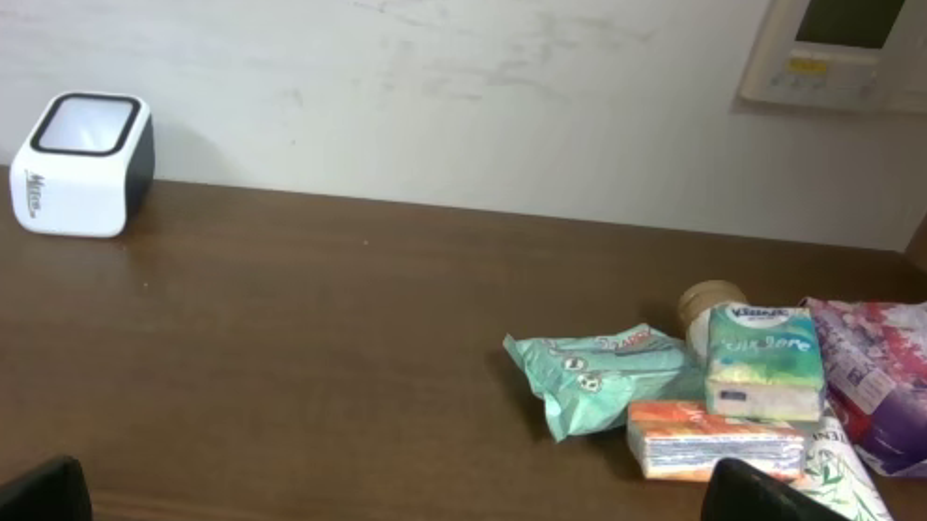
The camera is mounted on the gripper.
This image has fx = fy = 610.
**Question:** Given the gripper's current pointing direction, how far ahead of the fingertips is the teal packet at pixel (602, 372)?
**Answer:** 21.8 centimetres

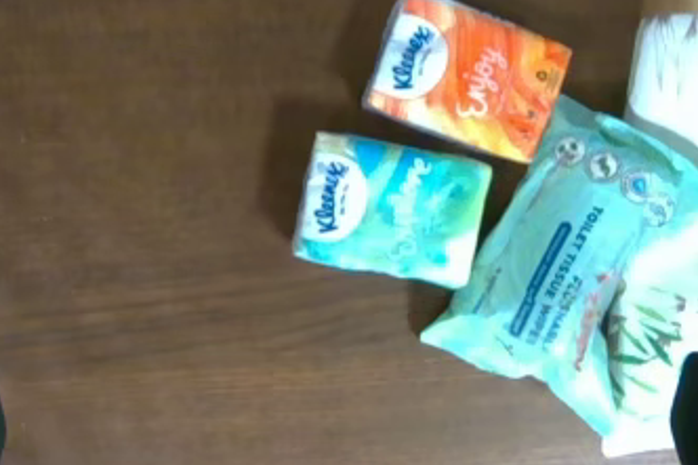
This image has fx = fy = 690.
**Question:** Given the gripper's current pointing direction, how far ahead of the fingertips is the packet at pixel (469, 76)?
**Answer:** 19.8 centimetres

